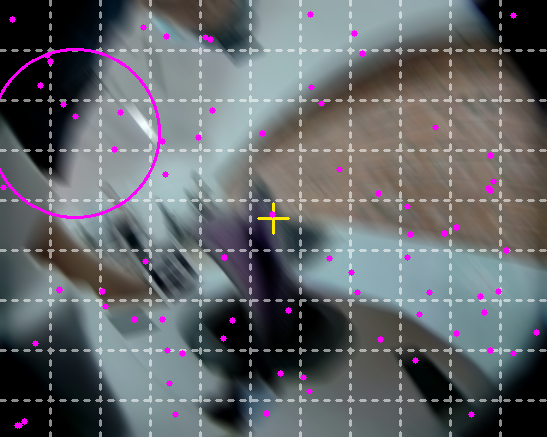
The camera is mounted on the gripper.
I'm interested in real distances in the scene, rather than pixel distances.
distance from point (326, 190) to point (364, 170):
0.23 m
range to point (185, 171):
2.87 m
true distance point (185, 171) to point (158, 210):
1.23 m
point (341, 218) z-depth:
0.62 m
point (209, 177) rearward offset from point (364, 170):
2.74 m
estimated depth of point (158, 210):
2.67 m
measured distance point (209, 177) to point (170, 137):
1.58 m
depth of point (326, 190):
0.66 m
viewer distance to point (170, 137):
2.55 m
